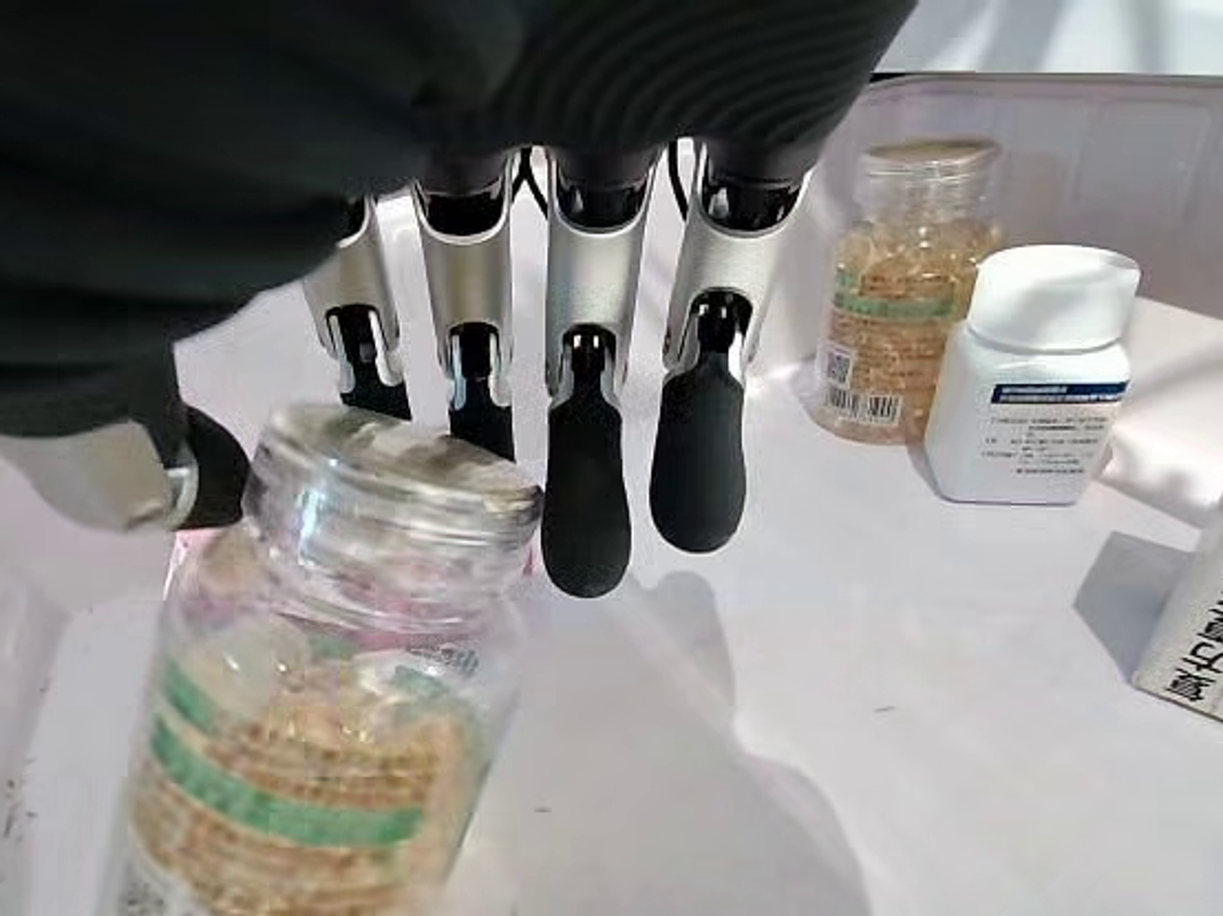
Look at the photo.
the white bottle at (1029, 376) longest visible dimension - 7.4 centimetres
